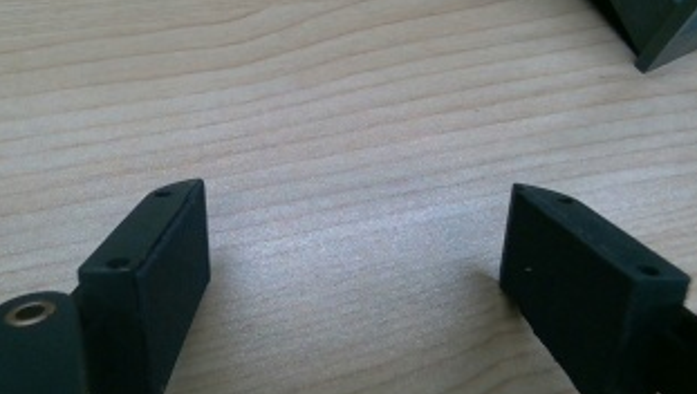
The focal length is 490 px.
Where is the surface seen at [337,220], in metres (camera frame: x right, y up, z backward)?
(-0.003, -0.006, -0.118)

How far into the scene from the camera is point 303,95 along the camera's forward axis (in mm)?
134

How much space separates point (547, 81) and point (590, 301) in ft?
0.300

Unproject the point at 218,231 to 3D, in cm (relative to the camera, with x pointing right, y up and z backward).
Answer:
(-3.1, -0.8, -11.4)

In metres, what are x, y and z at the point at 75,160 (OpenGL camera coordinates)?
(-0.070, 0.009, -0.118)

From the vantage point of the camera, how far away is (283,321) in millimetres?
106

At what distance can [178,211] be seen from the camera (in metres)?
0.079

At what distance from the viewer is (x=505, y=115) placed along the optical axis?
0.450 feet

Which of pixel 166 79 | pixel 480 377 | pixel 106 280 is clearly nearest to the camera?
pixel 106 280

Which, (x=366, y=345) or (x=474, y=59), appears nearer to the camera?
(x=366, y=345)

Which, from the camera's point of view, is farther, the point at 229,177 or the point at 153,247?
the point at 229,177

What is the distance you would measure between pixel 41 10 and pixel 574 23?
0.544 feet

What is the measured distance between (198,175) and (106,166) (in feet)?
0.077

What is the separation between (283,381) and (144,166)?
63 mm

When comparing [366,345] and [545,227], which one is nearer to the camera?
[545,227]

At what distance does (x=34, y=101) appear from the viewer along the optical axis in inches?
4.94

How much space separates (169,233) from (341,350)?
4.8cm

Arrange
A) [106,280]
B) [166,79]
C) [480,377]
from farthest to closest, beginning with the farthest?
[166,79]
[480,377]
[106,280]

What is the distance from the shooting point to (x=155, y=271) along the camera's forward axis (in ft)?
0.224

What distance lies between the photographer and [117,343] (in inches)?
2.59

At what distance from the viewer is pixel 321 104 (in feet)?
0.438

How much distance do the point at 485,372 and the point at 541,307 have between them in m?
0.029

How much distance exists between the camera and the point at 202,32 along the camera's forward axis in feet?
0.466
